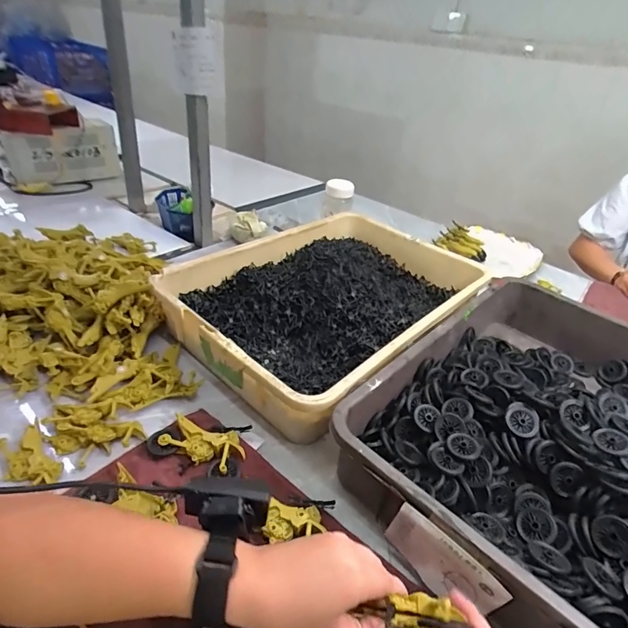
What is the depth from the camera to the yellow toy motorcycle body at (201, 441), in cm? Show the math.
Opposite edges: (157, 438), (245, 457)
True size parallel to the image plane ≈ 10.7 cm
Size in pixels = √((245 - 157)² + (457 - 438)²) = 90 px
Focal length ≈ 410 px
Depth = focal length × true size / size in pixels = 410 × 10.7 / 90 = 48.7 cm
